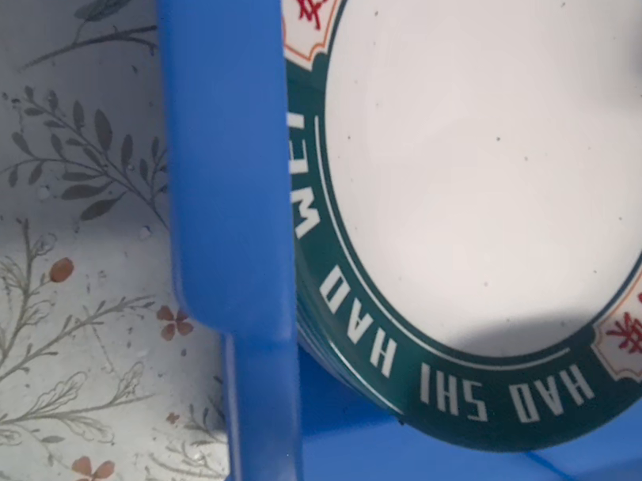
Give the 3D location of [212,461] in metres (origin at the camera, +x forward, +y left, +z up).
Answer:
(0.189, 0.039, -0.074)

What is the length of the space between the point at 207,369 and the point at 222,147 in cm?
11.7

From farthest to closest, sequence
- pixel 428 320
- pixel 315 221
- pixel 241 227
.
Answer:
pixel 428 320, pixel 315 221, pixel 241 227

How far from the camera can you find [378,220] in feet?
0.546

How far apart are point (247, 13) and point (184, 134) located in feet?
0.069

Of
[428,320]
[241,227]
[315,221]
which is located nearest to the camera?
[241,227]

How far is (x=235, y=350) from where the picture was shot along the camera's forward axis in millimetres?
90

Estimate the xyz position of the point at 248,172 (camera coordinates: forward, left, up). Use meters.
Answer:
(0.088, 0.012, 0.010)

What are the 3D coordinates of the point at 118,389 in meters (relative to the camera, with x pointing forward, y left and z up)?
(0.176, 0.067, -0.047)

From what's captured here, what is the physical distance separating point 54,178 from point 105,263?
0.095 ft

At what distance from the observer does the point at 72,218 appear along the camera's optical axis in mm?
169

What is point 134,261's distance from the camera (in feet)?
0.579

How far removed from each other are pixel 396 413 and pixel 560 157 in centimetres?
10.6

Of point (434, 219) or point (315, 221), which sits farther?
point (434, 219)

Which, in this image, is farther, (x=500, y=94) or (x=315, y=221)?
(x=500, y=94)

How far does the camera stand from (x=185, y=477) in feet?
0.610

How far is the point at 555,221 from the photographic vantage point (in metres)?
0.193

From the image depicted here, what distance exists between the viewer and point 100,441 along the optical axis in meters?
0.175

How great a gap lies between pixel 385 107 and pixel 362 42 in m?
0.019

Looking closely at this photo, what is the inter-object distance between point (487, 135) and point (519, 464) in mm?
104

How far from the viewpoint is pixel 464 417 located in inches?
6.58

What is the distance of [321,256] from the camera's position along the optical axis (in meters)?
0.150

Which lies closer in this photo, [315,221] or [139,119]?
[315,221]
